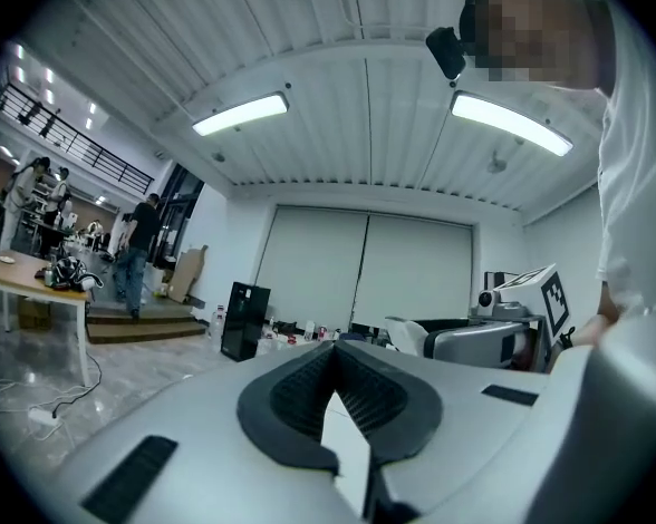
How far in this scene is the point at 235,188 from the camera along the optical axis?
3297 millimetres

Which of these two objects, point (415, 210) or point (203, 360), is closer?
point (203, 360)

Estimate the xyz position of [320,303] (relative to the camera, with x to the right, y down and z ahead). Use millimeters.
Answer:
(-118, 679, 2683)

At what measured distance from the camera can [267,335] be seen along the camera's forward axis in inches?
81.68

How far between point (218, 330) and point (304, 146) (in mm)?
2877

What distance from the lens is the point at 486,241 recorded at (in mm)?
2072

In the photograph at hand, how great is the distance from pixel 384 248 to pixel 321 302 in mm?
1353

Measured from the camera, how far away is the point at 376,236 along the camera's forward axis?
2726mm

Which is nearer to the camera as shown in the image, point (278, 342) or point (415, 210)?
point (278, 342)

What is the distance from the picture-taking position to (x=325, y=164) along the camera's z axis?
90.92 inches

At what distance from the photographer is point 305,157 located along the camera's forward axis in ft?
7.308

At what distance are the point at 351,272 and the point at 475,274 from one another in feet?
6.587

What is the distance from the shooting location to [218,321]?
7.109ft

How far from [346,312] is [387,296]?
694 mm

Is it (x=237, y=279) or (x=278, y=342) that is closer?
(x=278, y=342)

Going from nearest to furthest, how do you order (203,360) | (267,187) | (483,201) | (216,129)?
1. (216,129)
2. (203,360)
3. (483,201)
4. (267,187)

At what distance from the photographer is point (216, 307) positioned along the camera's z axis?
2869mm

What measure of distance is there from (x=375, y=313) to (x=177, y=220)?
5.966 meters

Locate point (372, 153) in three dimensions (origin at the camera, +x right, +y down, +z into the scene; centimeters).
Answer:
(56.4, -140.5, 190.4)

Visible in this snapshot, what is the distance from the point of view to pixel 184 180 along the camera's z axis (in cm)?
472.2

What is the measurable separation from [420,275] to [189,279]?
441.5cm

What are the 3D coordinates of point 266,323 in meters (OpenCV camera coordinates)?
(-1.057, 1.060, 2.704)

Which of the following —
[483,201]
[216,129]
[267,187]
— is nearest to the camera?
[216,129]
